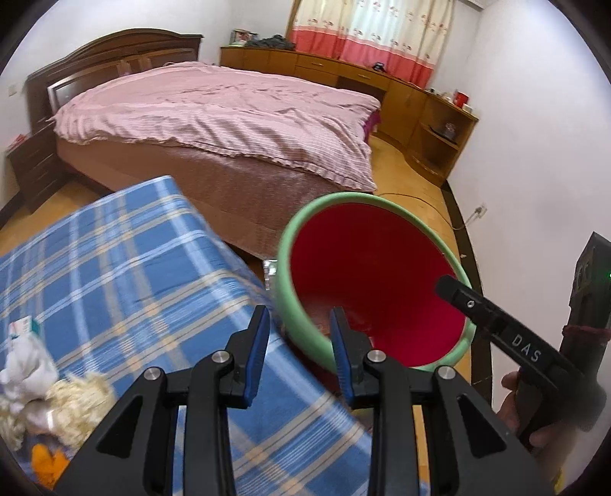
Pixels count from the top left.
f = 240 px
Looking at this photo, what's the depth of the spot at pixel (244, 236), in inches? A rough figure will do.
Approximately 29 inches.
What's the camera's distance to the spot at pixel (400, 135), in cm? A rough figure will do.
Maybe 227 centimetres.
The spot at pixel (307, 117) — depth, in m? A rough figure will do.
Depth: 0.69 metres.
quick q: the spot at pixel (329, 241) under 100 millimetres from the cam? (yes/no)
no
